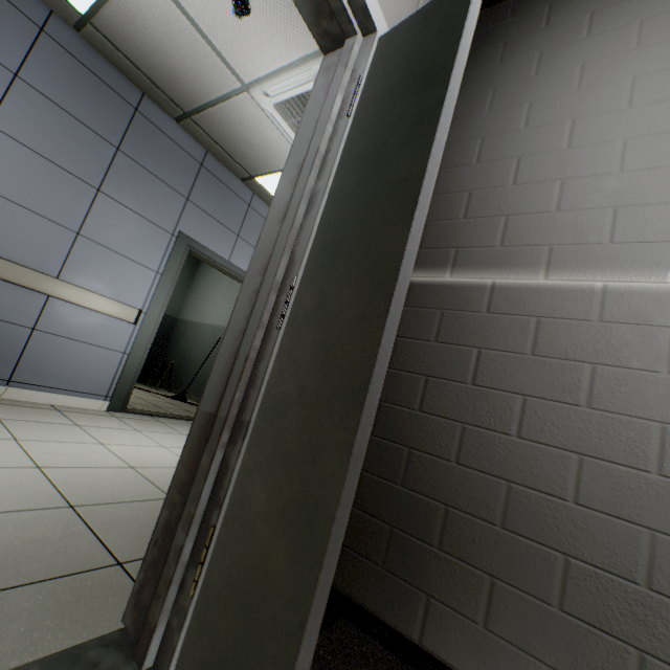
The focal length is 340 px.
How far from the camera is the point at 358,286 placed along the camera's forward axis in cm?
87

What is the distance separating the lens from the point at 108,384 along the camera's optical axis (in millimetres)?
3611

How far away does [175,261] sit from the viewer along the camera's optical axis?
4.00 m

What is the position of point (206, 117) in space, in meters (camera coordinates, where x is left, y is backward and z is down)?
(1.39, -3.63, -2.35)

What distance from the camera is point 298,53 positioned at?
265cm

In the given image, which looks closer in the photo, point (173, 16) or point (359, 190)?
point (359, 190)

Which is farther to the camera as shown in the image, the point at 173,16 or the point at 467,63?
the point at 173,16

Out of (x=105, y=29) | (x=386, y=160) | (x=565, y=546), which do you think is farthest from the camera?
(x=105, y=29)

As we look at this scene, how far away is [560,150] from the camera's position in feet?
5.13

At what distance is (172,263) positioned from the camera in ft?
13.1

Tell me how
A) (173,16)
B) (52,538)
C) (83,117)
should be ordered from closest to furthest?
(52,538) → (173,16) → (83,117)

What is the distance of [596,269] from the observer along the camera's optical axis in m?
1.34

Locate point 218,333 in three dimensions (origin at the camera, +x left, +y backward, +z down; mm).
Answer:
(2443, -7012, -33)

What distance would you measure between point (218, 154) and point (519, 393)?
4383 mm

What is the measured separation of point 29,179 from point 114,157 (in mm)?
784

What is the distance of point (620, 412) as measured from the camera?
1.16m

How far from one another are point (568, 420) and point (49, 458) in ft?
8.77

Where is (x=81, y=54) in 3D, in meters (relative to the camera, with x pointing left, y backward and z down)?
(2.35, -3.10, -2.59)

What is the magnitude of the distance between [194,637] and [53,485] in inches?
52.2

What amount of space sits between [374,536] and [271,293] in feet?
3.78

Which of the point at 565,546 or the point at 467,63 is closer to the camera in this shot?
the point at 565,546

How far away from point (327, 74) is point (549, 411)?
1560 millimetres

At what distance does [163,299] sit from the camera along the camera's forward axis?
3.95 m
